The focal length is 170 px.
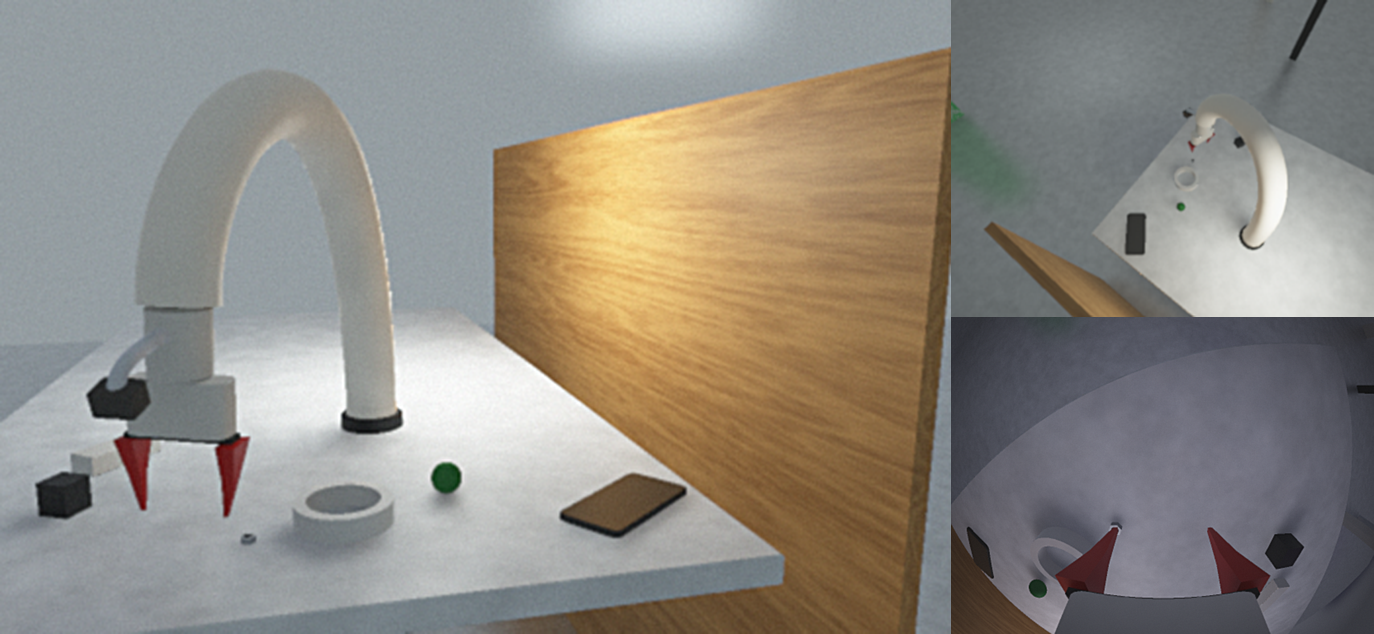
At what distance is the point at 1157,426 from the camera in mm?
152

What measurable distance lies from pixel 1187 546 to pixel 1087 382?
2.547 feet

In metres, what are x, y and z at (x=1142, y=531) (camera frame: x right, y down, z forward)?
(-0.022, 0.062, 0.186)

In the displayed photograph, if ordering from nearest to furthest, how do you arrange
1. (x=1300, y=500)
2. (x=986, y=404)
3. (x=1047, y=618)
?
(x=1300, y=500) < (x=1047, y=618) < (x=986, y=404)

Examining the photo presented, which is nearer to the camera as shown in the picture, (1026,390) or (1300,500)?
(1300,500)

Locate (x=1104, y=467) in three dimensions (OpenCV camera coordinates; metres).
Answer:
(-0.056, -0.008, 0.162)

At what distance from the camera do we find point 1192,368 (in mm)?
136

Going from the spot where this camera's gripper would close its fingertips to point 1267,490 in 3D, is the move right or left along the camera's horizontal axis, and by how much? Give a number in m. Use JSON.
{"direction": "right", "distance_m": 0.122}

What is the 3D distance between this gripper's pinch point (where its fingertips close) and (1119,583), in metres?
0.15

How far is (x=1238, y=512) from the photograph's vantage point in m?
0.18

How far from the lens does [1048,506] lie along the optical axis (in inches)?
6.85

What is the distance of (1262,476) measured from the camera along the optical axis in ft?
0.56

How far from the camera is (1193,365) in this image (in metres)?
0.14

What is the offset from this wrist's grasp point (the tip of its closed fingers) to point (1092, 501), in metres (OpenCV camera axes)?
(-0.074, -0.019, 0.029)

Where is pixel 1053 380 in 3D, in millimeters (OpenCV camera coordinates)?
(-523, -460, 639)

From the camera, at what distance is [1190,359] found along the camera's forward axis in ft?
0.44

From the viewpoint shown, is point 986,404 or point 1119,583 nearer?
point 1119,583

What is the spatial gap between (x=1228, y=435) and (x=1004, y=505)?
0.30 m

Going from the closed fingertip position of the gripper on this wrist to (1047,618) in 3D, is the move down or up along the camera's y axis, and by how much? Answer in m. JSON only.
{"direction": "down", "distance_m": 0.331}

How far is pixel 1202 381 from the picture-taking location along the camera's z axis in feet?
0.46

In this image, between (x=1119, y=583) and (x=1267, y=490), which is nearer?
(x=1267, y=490)

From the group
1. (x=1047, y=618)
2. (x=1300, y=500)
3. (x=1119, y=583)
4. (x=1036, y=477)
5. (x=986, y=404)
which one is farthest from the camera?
(x=986, y=404)

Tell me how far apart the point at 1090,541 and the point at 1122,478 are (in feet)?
0.32

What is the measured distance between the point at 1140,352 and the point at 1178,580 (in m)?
0.81

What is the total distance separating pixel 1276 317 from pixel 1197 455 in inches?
44.55

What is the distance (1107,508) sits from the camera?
0.18 meters

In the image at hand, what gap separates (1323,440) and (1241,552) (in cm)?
19.2
